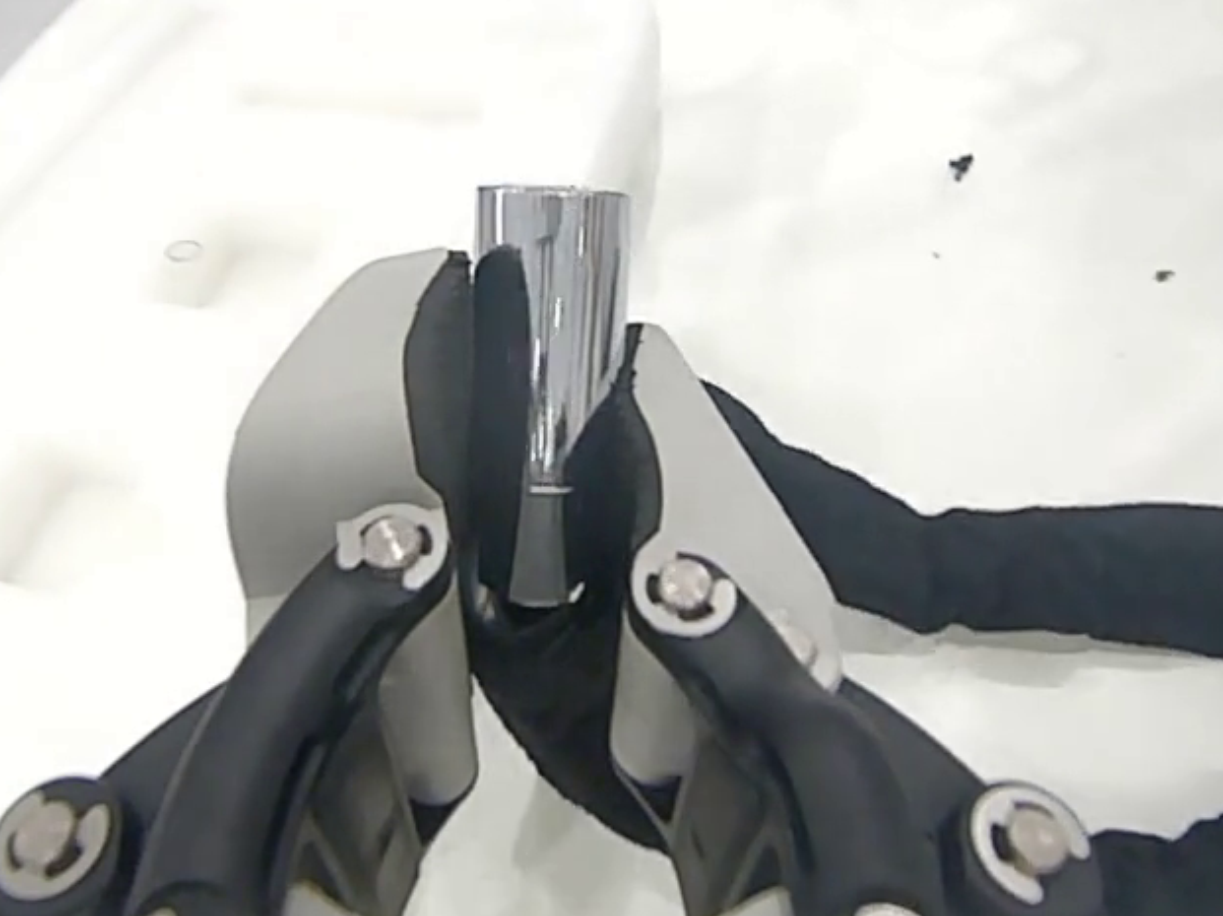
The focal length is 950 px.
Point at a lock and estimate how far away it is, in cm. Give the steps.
Position in the image: (550, 341)
Edge pixels: (553, 186), (553, 599)
Apparent size = 599 - 186 = 413 px
Actual size ≈ 5.0 cm
Depth = focal length · actual size / apparent size = 950 · 5.0 / 413 = 11.5 cm
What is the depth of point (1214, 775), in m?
0.19
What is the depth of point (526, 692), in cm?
11.0
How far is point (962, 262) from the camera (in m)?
0.30
